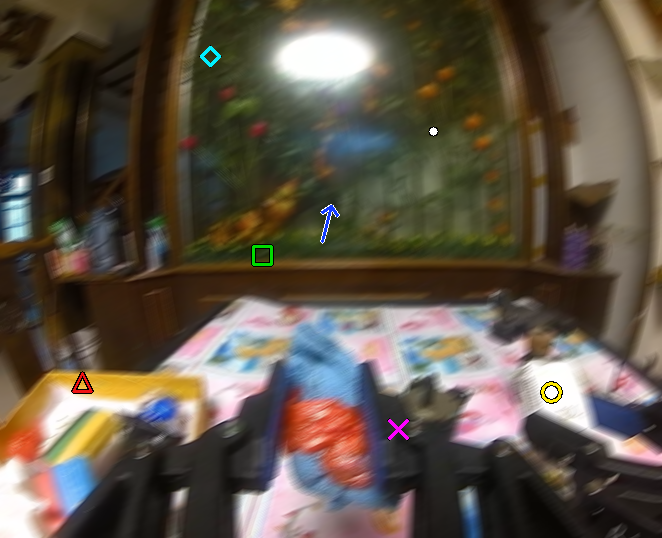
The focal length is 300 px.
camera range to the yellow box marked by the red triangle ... 25 cm
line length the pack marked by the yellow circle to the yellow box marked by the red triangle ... 45 cm
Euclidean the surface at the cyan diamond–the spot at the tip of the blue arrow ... 111 cm
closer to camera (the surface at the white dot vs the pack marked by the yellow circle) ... the pack marked by the yellow circle
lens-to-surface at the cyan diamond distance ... 123 cm
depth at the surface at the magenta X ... 8 cm
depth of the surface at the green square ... 139 cm
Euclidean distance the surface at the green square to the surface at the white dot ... 103 cm
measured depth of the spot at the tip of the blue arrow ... 138 cm
